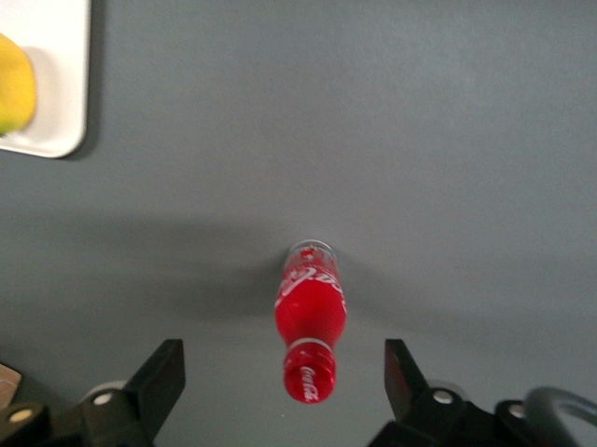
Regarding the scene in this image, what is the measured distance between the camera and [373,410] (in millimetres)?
390

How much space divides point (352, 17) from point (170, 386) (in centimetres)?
31.5

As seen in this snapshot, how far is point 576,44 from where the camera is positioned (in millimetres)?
313

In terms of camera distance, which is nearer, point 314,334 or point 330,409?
point 314,334

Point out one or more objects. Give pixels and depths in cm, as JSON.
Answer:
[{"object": "coke bottle", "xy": [310, 330], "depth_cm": 21.3}, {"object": "tray", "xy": [66, 111], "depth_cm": 32.9}]

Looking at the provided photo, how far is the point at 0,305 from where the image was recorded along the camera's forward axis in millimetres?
371

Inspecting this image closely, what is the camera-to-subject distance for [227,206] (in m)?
0.347

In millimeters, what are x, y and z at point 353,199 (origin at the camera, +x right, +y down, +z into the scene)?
(48, -23, 344)

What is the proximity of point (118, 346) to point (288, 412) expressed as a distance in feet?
0.644

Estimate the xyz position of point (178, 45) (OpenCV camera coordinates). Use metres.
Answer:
(-0.111, -0.161, 0.319)

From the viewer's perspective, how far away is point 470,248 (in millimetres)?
351

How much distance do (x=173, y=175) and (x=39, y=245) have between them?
15.7 centimetres

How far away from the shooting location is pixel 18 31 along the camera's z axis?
1.039 ft

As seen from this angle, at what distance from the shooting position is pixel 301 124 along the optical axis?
1.086ft

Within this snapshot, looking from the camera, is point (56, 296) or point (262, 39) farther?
point (56, 296)

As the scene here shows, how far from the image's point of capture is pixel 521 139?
330mm

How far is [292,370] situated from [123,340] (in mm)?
270

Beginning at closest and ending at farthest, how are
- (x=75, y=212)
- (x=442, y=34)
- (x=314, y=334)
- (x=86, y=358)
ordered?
(x=314, y=334), (x=442, y=34), (x=75, y=212), (x=86, y=358)
